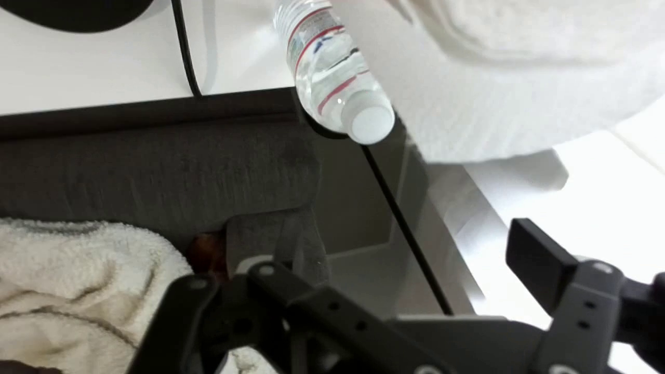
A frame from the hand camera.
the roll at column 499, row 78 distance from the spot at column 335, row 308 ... 7.2 cm
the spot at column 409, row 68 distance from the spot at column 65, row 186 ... 87.4 cm
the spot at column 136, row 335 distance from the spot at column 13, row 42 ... 80.1 cm
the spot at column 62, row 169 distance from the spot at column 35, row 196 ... 7.3 cm
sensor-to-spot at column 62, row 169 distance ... 76.8 cm
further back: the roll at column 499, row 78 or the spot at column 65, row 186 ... the spot at column 65, row 186
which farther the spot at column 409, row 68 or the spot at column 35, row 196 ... the spot at column 35, row 196
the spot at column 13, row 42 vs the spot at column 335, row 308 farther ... the spot at column 13, row 42
